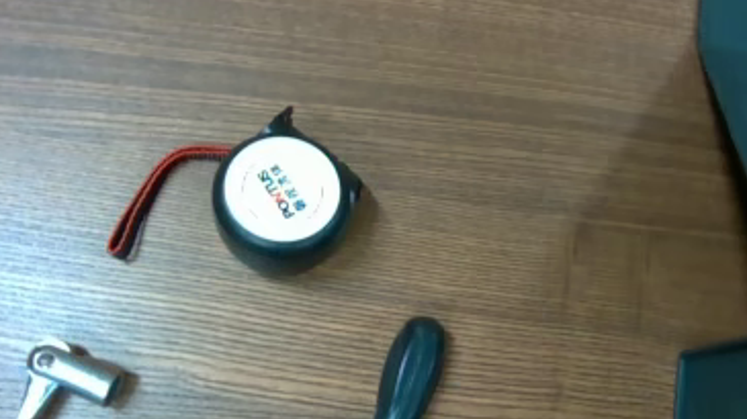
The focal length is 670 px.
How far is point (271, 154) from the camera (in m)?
0.259
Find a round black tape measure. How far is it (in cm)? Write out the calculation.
Pixel: (285, 191)
Endpoints: (232, 149), (328, 250)
Apparent size = sqrt((328 - 232)^2 + (250 - 149)^2) = 139 px
True size: about 5.4 cm
Distance = focal length * true size / apparent size = 670 * 5.4 / 139 = 26.0 cm
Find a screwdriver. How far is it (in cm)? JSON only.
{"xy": [414, 364], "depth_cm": 26.8}
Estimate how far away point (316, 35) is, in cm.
31.3
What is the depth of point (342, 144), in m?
0.304
